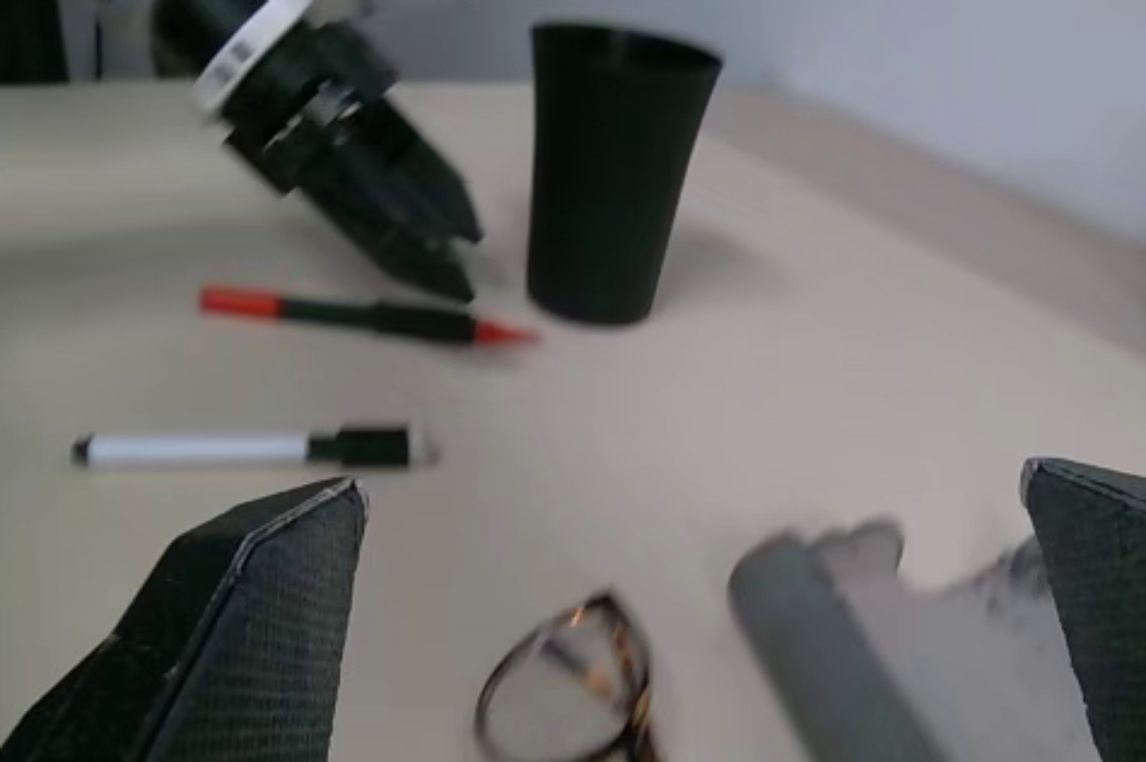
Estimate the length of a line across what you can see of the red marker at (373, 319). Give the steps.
Actual size ~ 13.9 cm
Opposite edges: (200, 300), (536, 337)
Size in pixels = sqrt((536 - 200)**2 + (337 - 300)**2) = 338 px
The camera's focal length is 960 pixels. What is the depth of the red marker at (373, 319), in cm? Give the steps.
Distance from the camera = focal length * actual size / size in pixels = 960 * 13.9 / 338 = 39.5 cm
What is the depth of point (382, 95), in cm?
37.4
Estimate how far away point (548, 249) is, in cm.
40.9
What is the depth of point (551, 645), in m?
0.266
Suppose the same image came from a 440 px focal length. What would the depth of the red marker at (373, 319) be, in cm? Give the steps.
Distance from the camera = focal length * actual size / size in pixels = 440 * 13.9 / 338 = 18.1 cm
